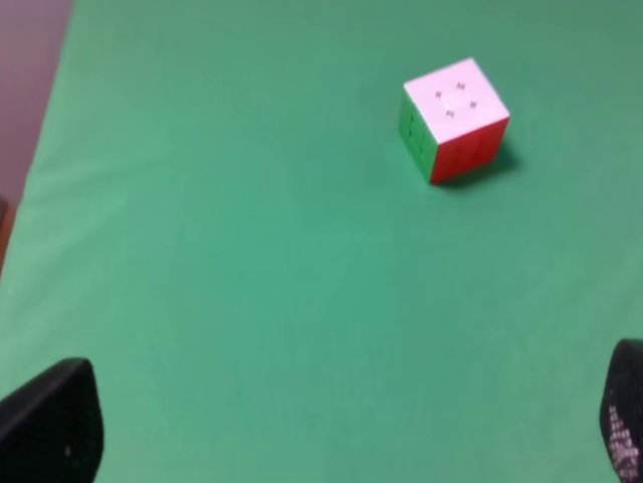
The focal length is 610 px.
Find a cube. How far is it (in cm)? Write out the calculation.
Position in the image: (454, 120)
Endpoints: (404, 140), (501, 100)
Apparent span = √((501 − 404)² + (140 − 100)²) = 105 px
Physical span ≈ 7.4 cm
Depth = focal length × physical span ÷ apparent span = 610 × 7.4 ÷ 105 = 43.0 cm
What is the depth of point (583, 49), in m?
0.500
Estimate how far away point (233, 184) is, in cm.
45.9
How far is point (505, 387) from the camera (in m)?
0.393
